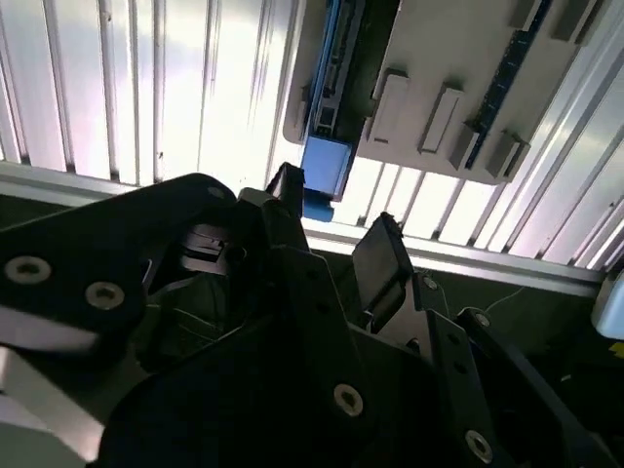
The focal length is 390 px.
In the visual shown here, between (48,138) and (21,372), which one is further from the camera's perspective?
(48,138)

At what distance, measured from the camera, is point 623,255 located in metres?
0.406

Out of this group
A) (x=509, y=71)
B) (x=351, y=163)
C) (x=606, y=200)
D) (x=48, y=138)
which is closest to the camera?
(x=351, y=163)

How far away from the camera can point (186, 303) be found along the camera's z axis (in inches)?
59.45

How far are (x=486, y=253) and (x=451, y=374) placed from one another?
1.186 feet

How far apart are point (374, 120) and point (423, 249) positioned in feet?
0.516

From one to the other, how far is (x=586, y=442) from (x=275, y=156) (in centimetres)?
30.5

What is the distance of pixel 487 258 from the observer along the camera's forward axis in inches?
16.31

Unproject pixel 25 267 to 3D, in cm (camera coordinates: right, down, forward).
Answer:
(-4.7, 0.6, 6.3)

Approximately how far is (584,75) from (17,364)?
15.58 inches

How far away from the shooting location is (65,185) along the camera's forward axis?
365 millimetres

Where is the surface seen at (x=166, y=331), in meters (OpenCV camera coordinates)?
(-0.565, 0.391, 1.505)

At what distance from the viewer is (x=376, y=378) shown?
0.082 m

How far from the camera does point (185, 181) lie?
106mm

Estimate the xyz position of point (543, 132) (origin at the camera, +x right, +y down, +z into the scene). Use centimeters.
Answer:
(20.5, -8.7, 33.6)

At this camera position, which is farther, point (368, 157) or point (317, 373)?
point (368, 157)

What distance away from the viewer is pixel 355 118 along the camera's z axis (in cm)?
17.6

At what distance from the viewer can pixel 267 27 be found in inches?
11.57

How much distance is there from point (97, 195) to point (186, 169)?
94 mm

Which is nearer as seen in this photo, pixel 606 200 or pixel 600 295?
pixel 606 200

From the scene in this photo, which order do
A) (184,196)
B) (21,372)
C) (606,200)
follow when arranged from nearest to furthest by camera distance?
(21,372), (184,196), (606,200)

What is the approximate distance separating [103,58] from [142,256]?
29.4cm

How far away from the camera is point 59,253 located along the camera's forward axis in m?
0.069
